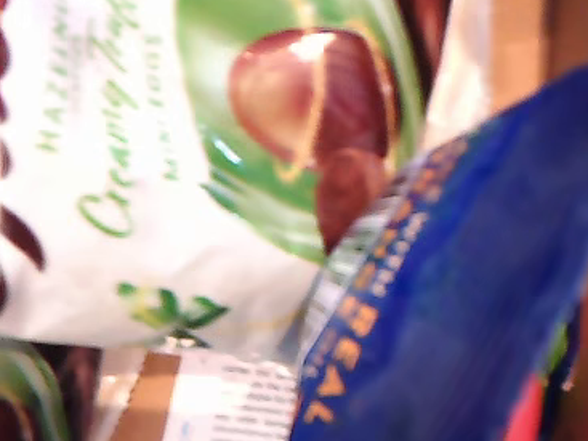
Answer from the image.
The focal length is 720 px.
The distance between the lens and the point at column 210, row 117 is 12 cm.
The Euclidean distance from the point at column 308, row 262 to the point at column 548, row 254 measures 6 cm.
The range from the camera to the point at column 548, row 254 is 7 cm.
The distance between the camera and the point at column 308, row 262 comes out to 13 cm.
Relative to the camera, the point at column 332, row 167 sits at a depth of 13 cm.
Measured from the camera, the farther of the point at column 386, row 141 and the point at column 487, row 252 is the point at column 386, row 141.
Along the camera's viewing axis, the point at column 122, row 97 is 12 cm out.
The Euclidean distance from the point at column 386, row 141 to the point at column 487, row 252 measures 6 cm.
